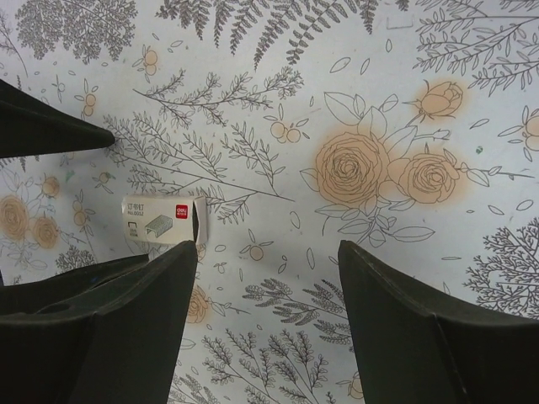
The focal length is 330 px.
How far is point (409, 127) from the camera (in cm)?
17.2
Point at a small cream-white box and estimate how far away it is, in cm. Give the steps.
Position in the image: (157, 219)
Endpoints: (123, 218), (206, 221)
Span in pixels = sqrt((206 - 123)^2 + (221 - 218)^2) = 83 px
True span: about 5.7 cm
Distance = focal length * true span / span in pixels = 330 * 5.7 / 83 = 22.7 cm
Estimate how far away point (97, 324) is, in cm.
6.6
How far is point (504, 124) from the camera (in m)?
0.157
